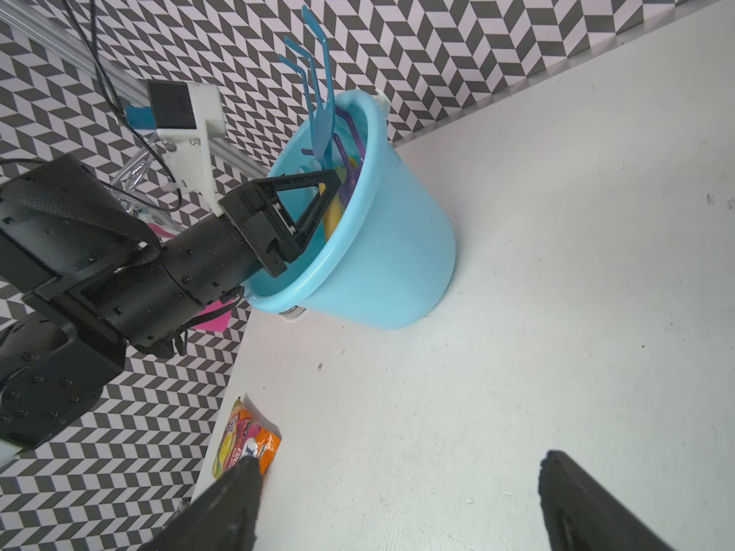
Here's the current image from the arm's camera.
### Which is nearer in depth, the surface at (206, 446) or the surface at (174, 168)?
the surface at (174, 168)

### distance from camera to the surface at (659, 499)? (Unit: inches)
7.5in

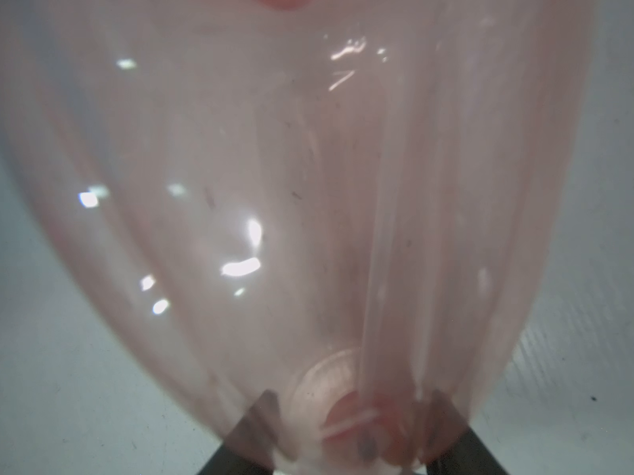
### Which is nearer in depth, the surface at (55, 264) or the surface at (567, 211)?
the surface at (567, 211)

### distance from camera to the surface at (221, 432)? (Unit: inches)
5.6in

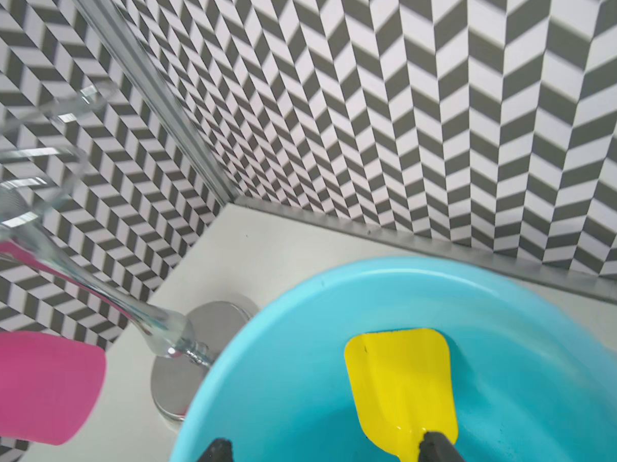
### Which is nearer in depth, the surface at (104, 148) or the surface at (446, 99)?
the surface at (446, 99)

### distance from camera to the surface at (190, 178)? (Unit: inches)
24.3in

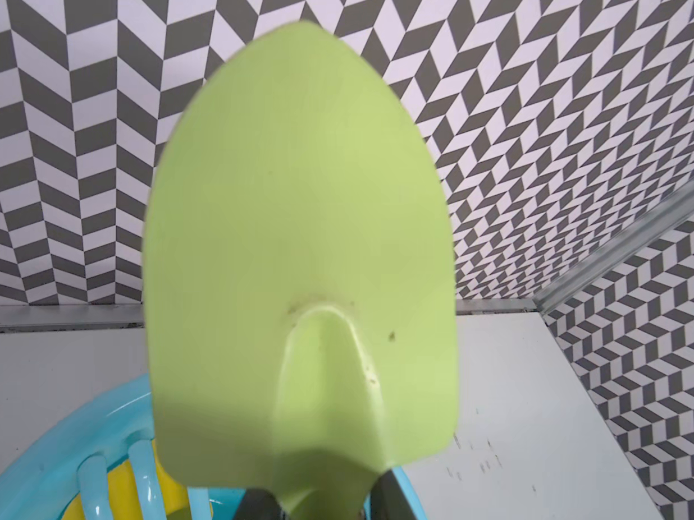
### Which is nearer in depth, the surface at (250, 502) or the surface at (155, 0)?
the surface at (250, 502)

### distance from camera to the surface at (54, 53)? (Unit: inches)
7.7in

